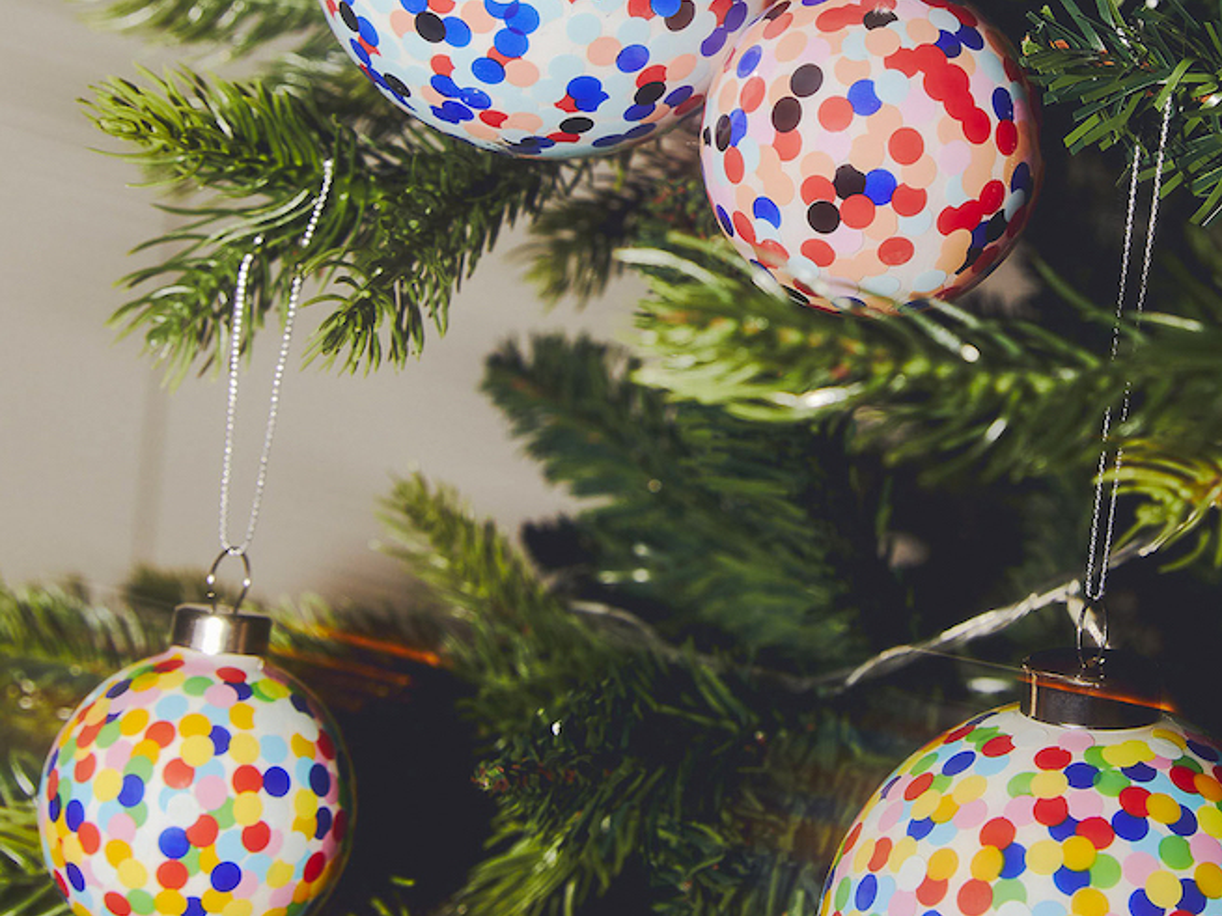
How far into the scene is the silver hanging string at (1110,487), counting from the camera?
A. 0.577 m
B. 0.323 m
B

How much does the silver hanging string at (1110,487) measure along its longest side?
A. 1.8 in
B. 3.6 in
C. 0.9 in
B

